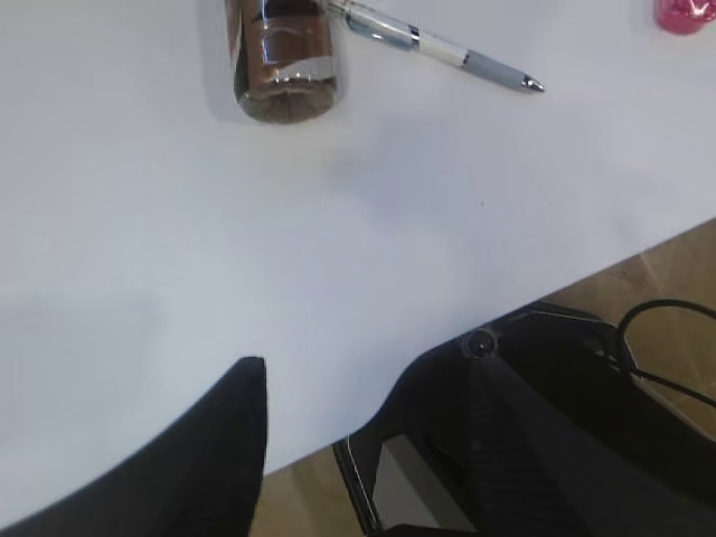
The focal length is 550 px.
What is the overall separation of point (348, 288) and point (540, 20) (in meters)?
0.22

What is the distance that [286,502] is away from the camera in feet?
3.57

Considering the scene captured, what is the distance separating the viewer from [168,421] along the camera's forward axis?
1.041ft

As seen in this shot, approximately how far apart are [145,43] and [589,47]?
28.5 cm

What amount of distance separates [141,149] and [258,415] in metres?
0.27

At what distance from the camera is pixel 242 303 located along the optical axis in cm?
32.9

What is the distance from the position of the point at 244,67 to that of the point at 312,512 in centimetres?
100.0

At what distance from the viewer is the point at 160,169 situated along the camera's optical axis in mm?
332

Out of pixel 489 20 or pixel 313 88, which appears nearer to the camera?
pixel 313 88

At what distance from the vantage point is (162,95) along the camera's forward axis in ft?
1.11

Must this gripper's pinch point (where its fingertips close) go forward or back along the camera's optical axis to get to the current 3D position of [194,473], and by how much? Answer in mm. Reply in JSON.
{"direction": "back", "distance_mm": 45}

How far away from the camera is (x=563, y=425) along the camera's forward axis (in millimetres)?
88

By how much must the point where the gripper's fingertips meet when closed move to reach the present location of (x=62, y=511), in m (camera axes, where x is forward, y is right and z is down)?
(-0.054, -0.038, 0.000)

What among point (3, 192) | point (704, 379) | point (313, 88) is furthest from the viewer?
point (704, 379)

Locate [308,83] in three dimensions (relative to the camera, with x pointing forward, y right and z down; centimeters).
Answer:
(29.4, -2.7, -8.9)

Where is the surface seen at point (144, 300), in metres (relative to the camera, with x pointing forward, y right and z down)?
(0.323, -0.125, 0.030)

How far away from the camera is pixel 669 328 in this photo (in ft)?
3.82

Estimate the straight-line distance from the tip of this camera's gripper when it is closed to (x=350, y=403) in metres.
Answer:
0.22

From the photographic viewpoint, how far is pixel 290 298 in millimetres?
332

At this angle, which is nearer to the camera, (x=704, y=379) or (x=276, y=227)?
(x=276, y=227)

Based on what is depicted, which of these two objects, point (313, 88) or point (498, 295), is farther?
point (498, 295)

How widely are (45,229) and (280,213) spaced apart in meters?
0.14

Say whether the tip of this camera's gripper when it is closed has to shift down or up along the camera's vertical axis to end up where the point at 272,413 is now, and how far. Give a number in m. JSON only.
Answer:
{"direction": "down", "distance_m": 0.064}

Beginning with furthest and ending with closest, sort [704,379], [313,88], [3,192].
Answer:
1. [704,379]
2. [3,192]
3. [313,88]

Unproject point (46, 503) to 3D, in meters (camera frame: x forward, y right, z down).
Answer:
(0.306, -0.172, 0.140)

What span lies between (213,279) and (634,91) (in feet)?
0.98

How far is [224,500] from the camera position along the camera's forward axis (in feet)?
0.29
